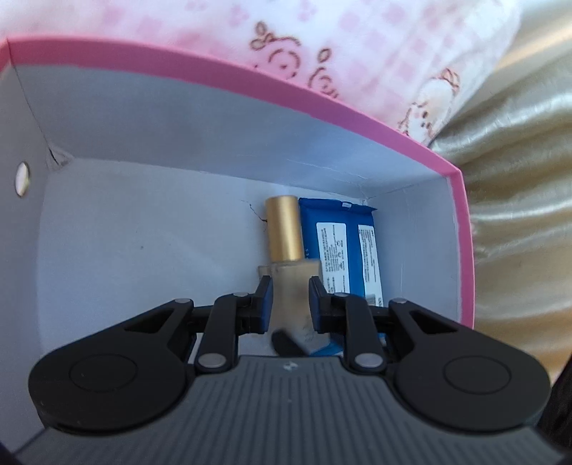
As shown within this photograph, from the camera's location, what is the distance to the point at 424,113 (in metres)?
0.23

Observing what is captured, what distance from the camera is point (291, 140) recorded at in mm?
139

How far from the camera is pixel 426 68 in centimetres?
19.2

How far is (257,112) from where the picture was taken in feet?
0.36

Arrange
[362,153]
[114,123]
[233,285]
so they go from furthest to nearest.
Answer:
[233,285], [362,153], [114,123]

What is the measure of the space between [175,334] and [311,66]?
0.18 metres

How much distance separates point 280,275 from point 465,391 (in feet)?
0.44

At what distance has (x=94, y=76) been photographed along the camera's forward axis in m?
0.07

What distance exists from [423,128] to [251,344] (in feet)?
0.87

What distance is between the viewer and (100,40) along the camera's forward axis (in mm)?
56

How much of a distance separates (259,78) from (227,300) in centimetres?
8.6

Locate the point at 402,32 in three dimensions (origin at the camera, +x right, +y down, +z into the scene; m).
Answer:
(0.091, -0.151, 0.160)

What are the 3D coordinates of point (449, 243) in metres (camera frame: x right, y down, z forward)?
(0.128, 0.018, 0.184)

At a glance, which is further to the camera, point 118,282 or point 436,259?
point 436,259

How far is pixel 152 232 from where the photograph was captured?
156 mm

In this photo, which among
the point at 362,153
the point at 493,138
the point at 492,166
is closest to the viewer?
the point at 362,153

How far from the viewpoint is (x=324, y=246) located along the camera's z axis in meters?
0.20

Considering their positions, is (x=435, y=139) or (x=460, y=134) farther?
(x=435, y=139)

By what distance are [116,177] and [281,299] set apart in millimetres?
134

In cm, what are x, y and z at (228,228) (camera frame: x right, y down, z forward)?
(-4.2, 0.5, 18.4)

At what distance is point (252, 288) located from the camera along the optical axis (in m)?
0.19

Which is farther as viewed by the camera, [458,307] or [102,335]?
[458,307]

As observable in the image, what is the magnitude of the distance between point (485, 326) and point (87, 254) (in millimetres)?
604
